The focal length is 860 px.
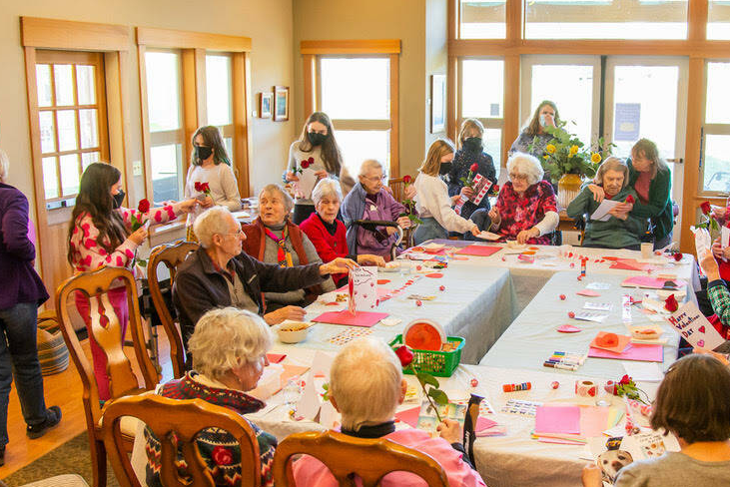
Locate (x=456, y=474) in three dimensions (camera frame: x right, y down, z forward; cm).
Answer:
(24, 61, 224)

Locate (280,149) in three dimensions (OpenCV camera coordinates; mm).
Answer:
(-833, -944, 8829)

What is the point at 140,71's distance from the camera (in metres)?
6.69

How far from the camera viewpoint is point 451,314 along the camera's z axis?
4.14 meters

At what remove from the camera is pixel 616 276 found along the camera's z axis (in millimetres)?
4888

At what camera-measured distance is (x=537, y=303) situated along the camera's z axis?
4283mm

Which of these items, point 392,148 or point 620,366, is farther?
point 392,148

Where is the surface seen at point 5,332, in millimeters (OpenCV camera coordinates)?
(-1773, 447, 4533)

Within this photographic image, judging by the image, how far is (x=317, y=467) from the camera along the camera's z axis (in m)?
2.29

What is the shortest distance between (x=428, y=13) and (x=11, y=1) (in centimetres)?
413

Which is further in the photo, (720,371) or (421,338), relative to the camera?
(421,338)

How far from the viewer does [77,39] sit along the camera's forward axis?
600 cm

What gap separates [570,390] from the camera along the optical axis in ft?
10.1

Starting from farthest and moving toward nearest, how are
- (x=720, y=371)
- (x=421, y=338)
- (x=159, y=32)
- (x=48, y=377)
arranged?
1. (x=159, y=32)
2. (x=48, y=377)
3. (x=421, y=338)
4. (x=720, y=371)

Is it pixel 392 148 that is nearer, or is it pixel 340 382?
pixel 340 382

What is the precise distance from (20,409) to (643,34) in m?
6.65

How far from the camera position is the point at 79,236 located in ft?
15.8

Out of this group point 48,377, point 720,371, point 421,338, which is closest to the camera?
point 720,371

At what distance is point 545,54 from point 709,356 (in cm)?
725

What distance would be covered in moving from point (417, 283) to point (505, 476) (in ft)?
7.09

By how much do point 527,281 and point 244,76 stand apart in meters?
3.96

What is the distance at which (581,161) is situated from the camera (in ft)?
21.8

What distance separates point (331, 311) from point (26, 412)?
1.79 metres
